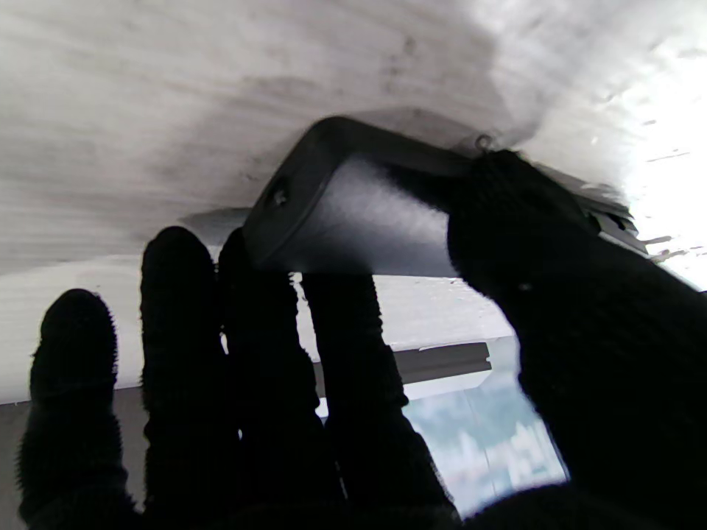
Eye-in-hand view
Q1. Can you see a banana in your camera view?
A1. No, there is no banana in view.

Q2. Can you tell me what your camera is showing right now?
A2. Dark, fuzzy-textured fingers are around a smooth dark grey or black object with rounded corners, against a pale, streaky surface.

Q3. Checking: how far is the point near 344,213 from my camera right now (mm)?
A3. About 80 mm from the camera.

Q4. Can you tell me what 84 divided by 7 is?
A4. 84 divided by 7 is 12.

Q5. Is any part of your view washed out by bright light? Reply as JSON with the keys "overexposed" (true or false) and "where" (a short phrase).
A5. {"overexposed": true, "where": "right side"}

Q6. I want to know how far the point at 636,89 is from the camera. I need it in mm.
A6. Roughly 84 mm from the viewpoint.

